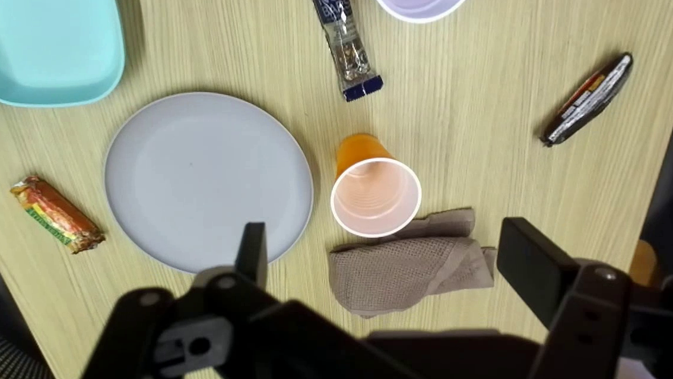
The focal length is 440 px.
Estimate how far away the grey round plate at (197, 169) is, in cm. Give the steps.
Real size: about 26.6 cm
Edge pixels: (106, 195), (308, 165)
Size in pixels = sqrt((308 - 106)^2 + (195 - 165)^2) = 204 px
Depth = focal length * real size / size in pixels = 440 * 26.6 / 204 = 57.4 cm
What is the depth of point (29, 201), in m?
0.544
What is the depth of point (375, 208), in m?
0.510
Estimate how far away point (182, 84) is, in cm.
51.0
